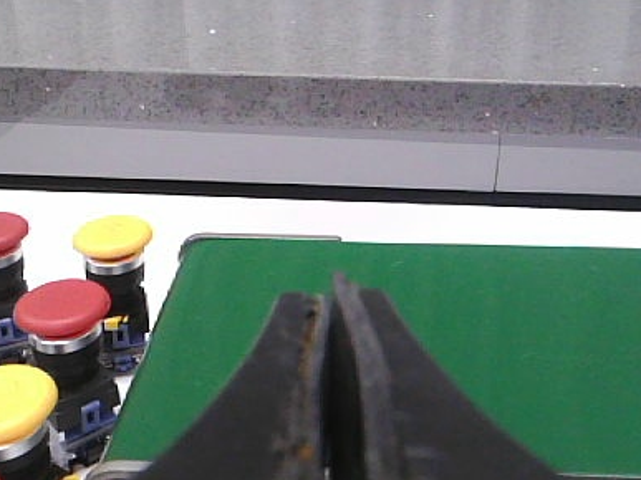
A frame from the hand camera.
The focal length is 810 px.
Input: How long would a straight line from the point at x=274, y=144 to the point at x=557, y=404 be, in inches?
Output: 13.2 in
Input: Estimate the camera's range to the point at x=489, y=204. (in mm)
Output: 597 mm
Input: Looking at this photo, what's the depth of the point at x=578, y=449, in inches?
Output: 11.1 in
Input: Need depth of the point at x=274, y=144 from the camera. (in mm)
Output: 586 mm
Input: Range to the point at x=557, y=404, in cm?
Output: 30.0 cm
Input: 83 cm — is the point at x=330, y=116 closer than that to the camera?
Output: yes
